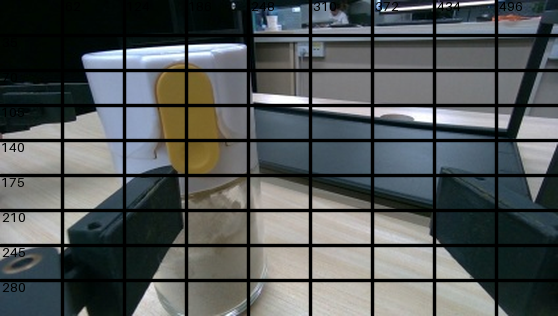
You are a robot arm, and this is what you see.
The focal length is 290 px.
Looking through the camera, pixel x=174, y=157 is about 4.4 in away.
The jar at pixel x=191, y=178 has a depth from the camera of 4.6 in.
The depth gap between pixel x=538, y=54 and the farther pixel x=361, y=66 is 46.7 in.
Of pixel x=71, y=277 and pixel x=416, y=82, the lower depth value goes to pixel x=71, y=277.
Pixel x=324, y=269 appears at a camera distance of 7.2 in.
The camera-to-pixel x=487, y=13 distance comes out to 57.9 in.
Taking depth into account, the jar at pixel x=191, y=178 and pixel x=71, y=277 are 2.5 in apart.
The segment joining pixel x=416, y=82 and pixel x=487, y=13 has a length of 21.6 in.
